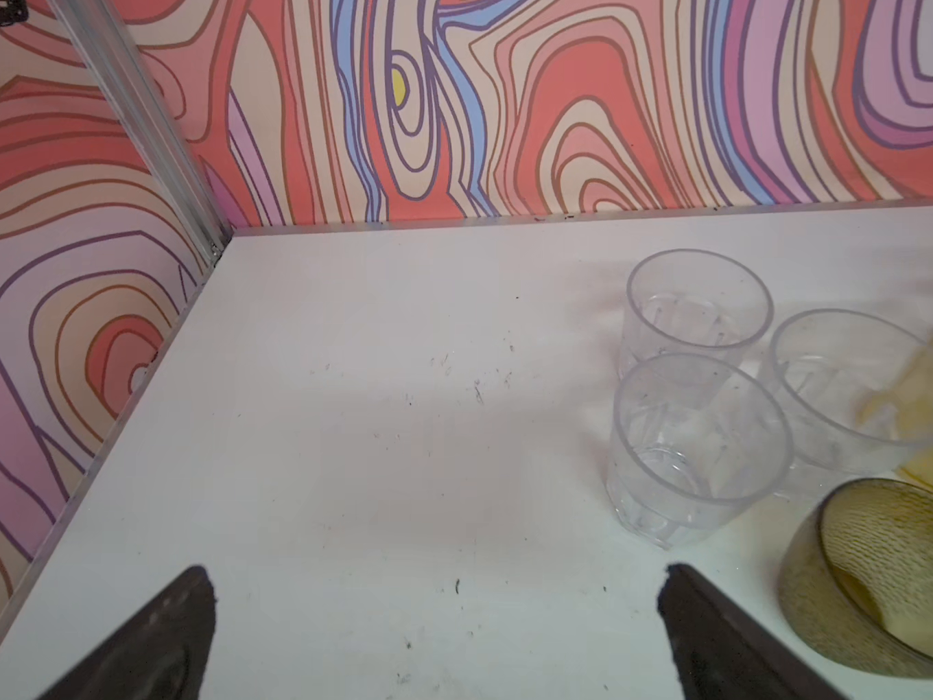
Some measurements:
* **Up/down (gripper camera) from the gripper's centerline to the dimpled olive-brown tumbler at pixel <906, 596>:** Down
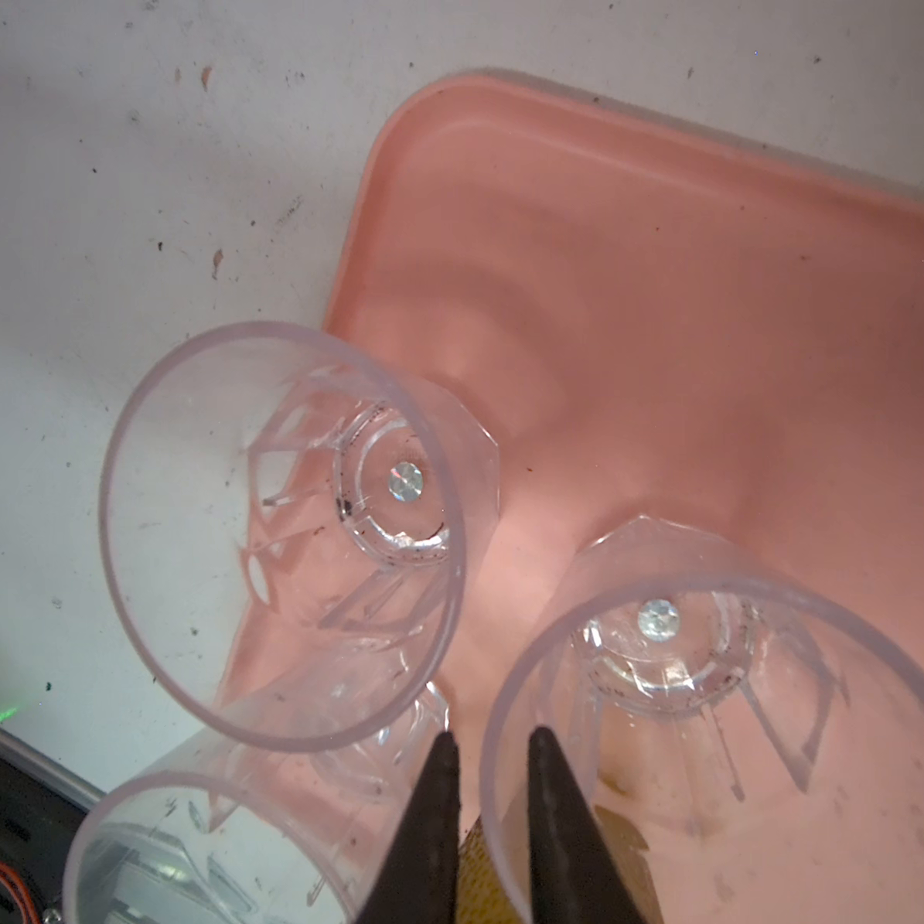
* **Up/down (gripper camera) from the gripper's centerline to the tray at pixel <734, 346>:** Up
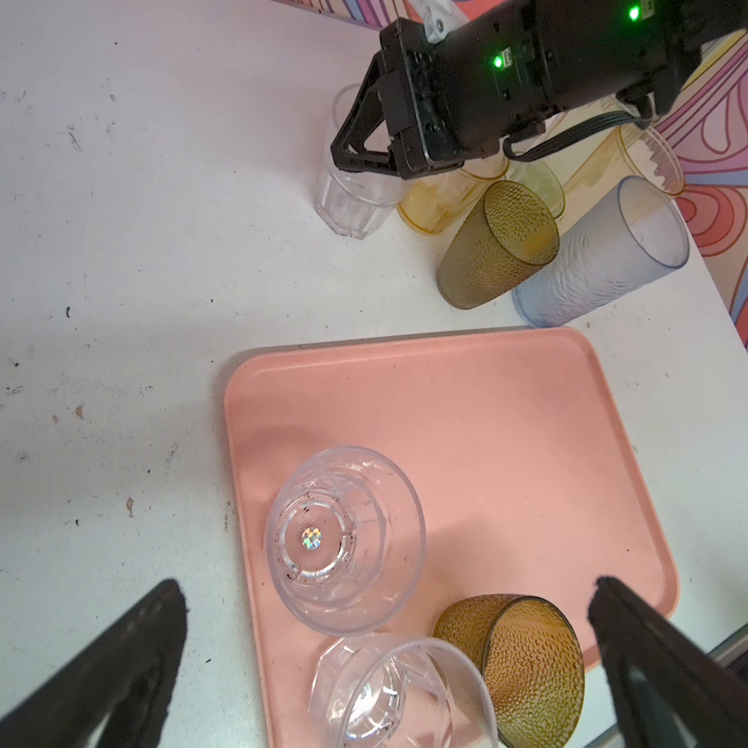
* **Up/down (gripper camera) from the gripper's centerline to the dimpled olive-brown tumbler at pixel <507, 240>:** Up
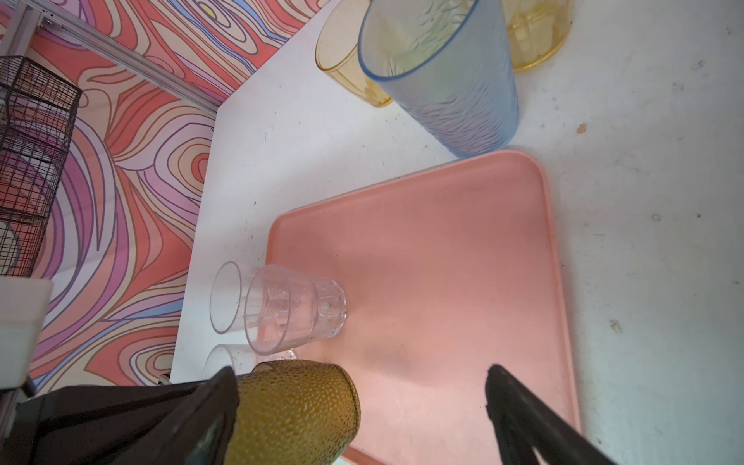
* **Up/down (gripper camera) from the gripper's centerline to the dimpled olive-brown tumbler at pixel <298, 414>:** Down
